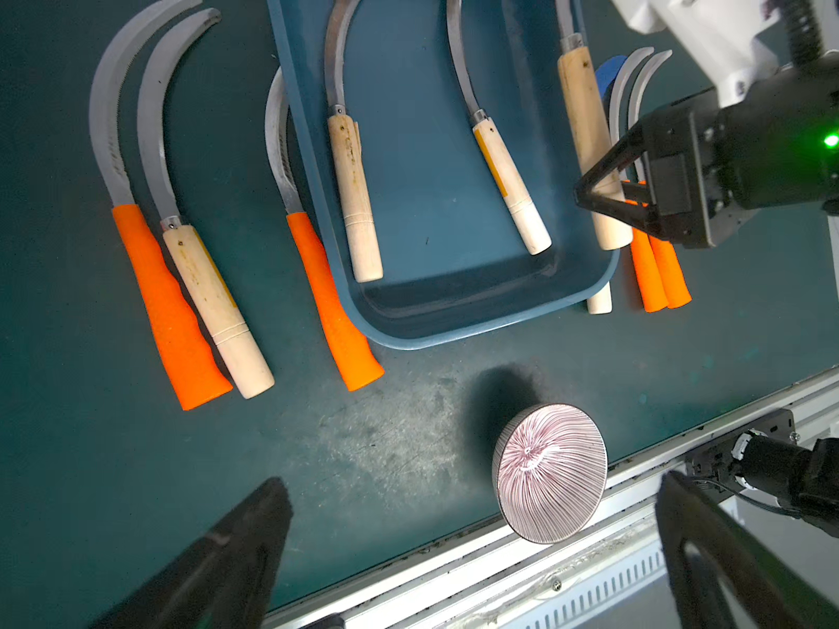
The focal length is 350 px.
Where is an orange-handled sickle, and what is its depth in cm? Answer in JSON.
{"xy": [197, 378], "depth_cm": 25.2}
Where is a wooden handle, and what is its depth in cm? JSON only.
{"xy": [197, 269], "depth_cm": 25.3}
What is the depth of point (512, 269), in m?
0.35
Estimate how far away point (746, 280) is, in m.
0.48
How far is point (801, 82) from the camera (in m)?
0.16
